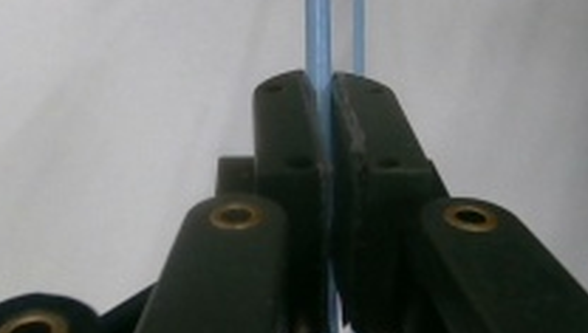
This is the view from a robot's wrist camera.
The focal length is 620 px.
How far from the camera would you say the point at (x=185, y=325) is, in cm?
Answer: Depth: 6.1 centimeters.
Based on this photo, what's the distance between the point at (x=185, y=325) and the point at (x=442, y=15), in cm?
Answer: 31.4 centimeters or so.
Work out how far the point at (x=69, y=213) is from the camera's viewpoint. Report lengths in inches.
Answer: That's 10.5 inches.
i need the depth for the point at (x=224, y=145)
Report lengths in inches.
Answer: That's 11.5 inches.
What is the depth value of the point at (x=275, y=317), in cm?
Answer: It's 6.4 centimeters away.
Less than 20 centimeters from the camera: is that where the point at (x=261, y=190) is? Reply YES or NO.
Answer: YES
